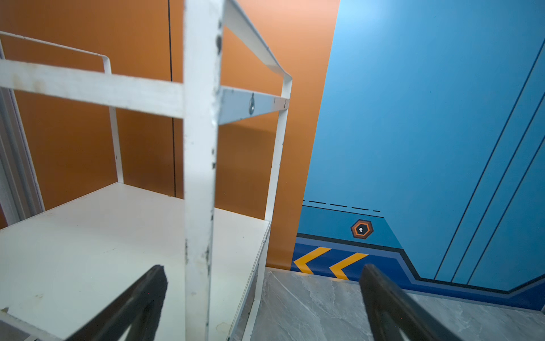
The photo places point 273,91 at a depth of 34.3 cm.
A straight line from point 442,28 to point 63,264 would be 57.2 cm long.
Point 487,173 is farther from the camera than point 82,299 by 19.5 cm.
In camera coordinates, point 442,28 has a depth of 30.0 cm.
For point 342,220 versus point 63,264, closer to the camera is point 63,264.
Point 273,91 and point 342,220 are 28.7 cm apart.
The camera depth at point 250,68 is 33.5 cm.
